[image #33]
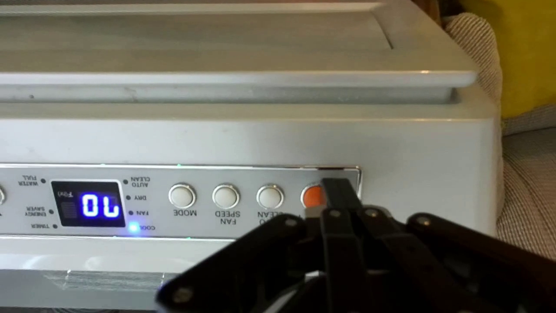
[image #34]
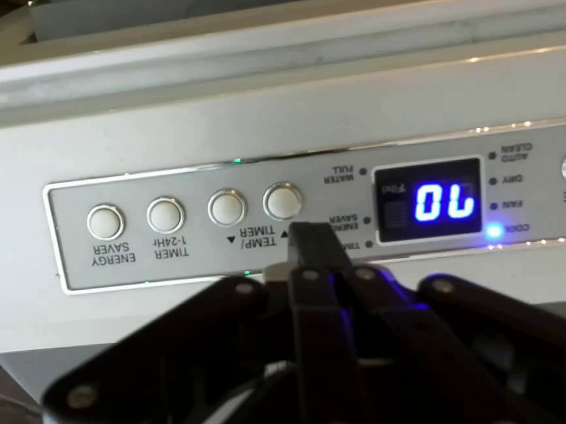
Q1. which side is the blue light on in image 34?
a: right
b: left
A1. a: right

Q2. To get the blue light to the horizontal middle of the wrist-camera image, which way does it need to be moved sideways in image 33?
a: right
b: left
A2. a: right

